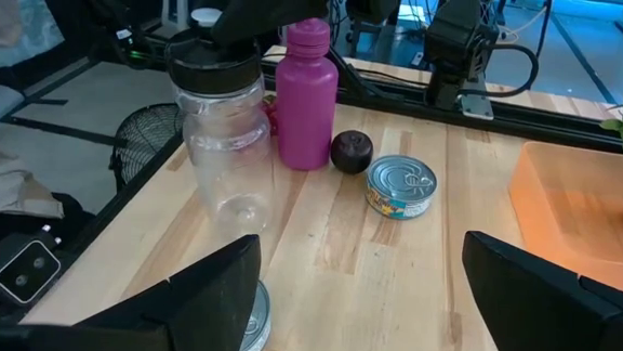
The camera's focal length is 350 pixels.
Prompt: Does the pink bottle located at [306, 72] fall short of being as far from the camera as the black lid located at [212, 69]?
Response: No

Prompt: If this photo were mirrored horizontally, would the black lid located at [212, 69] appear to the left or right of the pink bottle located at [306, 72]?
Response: Right

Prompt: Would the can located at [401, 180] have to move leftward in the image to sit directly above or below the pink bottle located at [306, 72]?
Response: Yes

